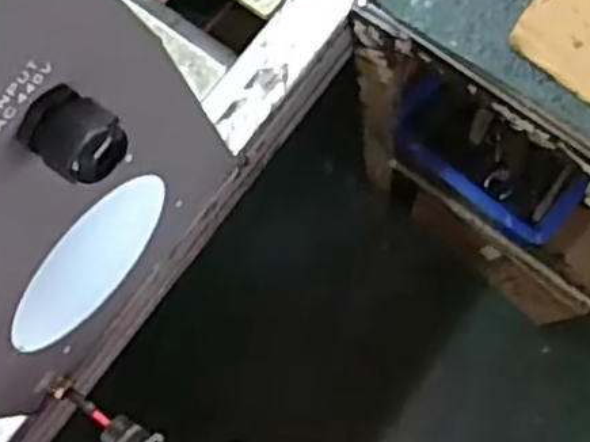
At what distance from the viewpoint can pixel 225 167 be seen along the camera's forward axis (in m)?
0.548

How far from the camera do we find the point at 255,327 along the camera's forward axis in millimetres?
1271

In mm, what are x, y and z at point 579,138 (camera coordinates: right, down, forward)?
(181, -52, 507)

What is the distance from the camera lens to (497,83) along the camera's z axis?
528 millimetres

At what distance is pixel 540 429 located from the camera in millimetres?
1248

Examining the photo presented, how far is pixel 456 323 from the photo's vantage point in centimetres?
123.8

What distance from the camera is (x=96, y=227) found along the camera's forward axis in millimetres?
423

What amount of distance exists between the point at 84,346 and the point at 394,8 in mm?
290

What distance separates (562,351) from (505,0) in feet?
2.739

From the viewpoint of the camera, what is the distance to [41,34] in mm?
279

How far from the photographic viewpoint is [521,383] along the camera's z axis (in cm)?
124.8

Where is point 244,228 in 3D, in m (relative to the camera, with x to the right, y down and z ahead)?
(-0.072, 0.010, 1.263)

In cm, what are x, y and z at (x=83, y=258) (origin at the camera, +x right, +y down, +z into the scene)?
(-10.6, 1.8, 43.2)

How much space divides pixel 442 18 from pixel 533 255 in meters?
0.481

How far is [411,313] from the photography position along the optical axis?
123.4 centimetres
